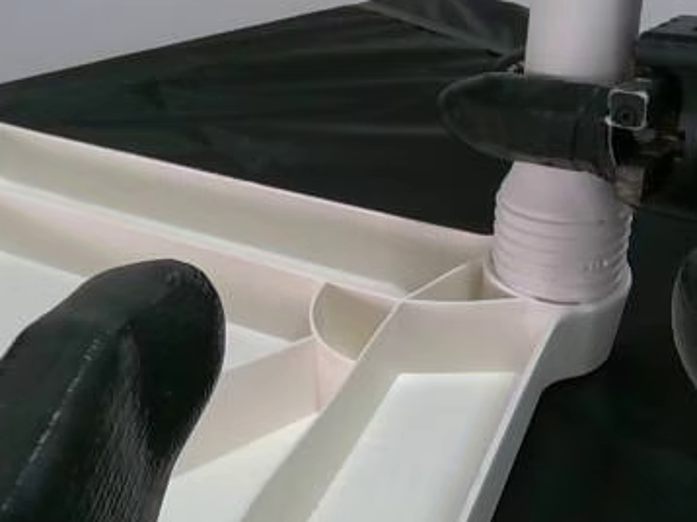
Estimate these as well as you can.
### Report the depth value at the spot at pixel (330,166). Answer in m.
0.450

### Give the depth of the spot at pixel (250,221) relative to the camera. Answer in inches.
14.5

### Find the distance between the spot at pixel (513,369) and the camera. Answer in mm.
288

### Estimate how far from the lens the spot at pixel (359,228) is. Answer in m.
0.349

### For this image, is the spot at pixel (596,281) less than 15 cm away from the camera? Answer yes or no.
No.

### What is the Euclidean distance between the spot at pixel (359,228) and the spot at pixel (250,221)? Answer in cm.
5.3

